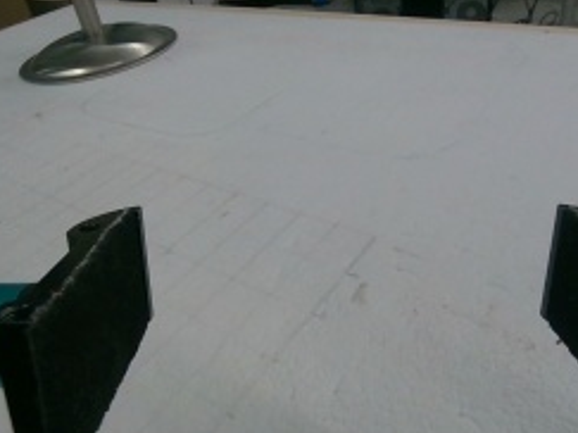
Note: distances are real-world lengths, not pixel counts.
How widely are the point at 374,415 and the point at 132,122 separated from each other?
0.870 ft

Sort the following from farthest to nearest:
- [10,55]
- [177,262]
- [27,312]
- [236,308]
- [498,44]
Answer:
1. [10,55]
2. [498,44]
3. [177,262]
4. [236,308]
5. [27,312]

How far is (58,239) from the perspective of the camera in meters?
0.249

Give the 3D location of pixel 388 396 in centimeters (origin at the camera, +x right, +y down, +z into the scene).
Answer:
(3.0, 5.5, 15.7)

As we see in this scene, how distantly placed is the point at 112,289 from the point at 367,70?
1.028 feet

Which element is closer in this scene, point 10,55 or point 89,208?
point 89,208

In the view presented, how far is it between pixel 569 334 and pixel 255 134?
23.6 centimetres

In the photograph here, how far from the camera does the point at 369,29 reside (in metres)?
0.432

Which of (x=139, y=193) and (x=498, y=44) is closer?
(x=139, y=193)

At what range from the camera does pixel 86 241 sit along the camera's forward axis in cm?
8.2

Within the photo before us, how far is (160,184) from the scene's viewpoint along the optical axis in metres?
0.277

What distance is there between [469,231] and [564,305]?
0.119m

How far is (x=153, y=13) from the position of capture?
59.3cm

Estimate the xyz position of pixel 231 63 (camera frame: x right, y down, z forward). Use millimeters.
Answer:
(-46, -123, 416)

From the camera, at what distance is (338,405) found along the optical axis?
157mm

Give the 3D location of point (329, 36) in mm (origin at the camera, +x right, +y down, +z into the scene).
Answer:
(34, -150, 431)

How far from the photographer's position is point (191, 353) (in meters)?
0.181

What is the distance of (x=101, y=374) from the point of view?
0.078m

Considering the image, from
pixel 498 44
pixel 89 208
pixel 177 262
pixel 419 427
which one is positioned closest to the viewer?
pixel 419 427

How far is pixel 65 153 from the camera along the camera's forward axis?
325 mm

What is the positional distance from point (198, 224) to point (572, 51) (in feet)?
0.901

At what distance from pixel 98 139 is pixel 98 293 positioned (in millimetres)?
280

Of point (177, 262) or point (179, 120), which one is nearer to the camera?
point (177, 262)
